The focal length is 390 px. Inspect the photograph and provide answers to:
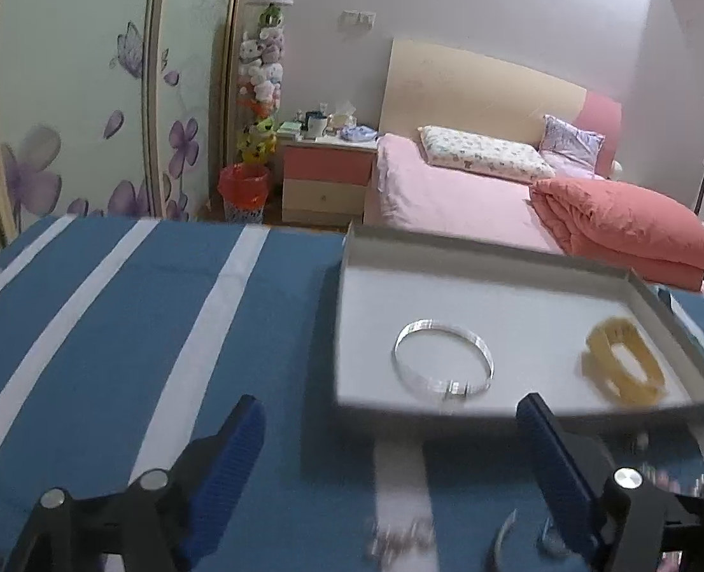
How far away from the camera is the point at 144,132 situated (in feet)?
4.060

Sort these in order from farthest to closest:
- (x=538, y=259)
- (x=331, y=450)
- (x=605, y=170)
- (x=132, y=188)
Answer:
(x=605, y=170), (x=132, y=188), (x=538, y=259), (x=331, y=450)

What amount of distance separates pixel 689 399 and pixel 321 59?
2168 mm

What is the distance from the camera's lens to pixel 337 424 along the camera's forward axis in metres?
0.197

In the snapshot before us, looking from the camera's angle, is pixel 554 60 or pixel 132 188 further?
pixel 554 60

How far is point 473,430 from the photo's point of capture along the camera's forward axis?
7.76 inches

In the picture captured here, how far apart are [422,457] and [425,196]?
1.275m

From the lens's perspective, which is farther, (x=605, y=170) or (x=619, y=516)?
(x=605, y=170)

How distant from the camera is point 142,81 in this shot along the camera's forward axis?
111.6cm

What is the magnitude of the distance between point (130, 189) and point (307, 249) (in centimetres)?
118.3

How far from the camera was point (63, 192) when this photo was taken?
33.12 inches

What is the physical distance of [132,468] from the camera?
6.71 inches

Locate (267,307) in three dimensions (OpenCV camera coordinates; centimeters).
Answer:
(-6.6, 1.6, 29.9)

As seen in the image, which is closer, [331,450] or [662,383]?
[331,450]

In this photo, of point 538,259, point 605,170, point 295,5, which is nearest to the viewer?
point 538,259

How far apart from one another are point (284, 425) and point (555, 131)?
88.40 inches

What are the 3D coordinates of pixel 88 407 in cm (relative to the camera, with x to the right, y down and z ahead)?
(-16.8, 7.3, 19.6)

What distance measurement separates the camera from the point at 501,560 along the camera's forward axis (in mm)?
148

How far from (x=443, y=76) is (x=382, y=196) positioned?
0.959m

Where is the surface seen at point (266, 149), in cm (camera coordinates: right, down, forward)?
(-45.6, -70.9, 192.9)

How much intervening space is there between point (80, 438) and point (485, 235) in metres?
1.191

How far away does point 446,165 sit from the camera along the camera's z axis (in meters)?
1.698

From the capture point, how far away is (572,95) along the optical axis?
1.838 metres
